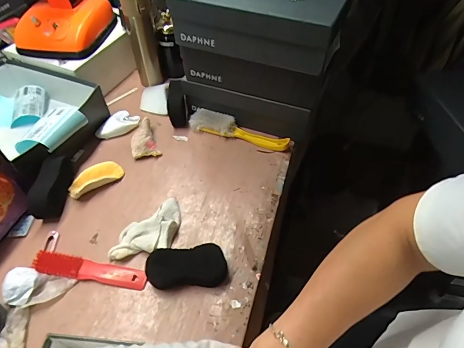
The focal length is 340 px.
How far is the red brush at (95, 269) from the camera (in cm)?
57.0
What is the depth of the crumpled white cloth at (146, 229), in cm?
60.3
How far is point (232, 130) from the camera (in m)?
0.745
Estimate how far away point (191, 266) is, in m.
0.537
